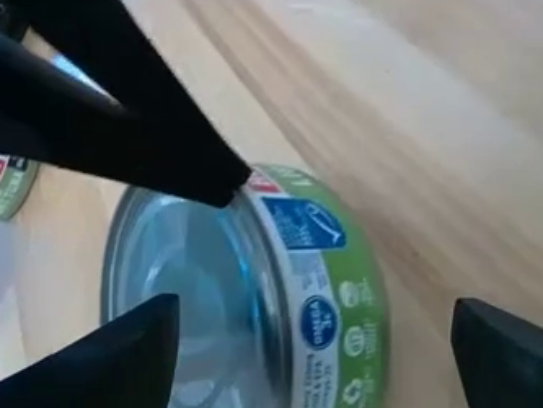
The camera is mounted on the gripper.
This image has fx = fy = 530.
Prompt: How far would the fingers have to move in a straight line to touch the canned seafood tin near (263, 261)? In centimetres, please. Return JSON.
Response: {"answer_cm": 1.7}

